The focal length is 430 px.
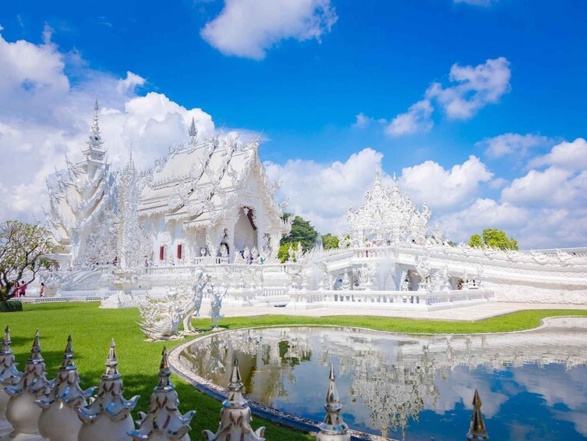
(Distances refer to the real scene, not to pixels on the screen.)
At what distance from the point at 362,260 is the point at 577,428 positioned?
19.2 metres

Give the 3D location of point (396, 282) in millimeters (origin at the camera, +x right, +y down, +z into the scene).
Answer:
(5641, 3419, 23649)

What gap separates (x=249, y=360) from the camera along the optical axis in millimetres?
7279

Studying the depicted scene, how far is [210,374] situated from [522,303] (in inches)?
743

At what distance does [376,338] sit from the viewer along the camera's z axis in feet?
31.1

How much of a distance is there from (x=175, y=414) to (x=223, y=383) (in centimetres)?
412

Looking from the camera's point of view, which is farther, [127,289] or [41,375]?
[127,289]

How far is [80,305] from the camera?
20425mm

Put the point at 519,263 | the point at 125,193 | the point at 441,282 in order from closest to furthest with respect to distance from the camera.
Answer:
the point at 441,282
the point at 519,263
the point at 125,193

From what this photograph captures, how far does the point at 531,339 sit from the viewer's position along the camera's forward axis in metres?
9.22

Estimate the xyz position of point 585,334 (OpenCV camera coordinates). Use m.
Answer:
(6.98, 2.72, 10.27)

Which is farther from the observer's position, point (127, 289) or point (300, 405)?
point (127, 289)

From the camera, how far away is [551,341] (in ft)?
29.8

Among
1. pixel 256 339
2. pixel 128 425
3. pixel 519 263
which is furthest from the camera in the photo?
pixel 519 263

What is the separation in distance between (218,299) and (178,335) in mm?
1837

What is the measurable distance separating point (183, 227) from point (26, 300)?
33.6 ft

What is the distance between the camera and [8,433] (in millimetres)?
2738

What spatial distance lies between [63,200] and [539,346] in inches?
1347

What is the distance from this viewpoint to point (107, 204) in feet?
111

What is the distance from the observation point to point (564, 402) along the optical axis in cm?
494

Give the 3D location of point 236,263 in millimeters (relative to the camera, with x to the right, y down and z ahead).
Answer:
(-2927, 2209, 22320)

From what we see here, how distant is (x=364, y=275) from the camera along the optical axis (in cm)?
2072

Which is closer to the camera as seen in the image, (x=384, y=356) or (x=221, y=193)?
(x=384, y=356)
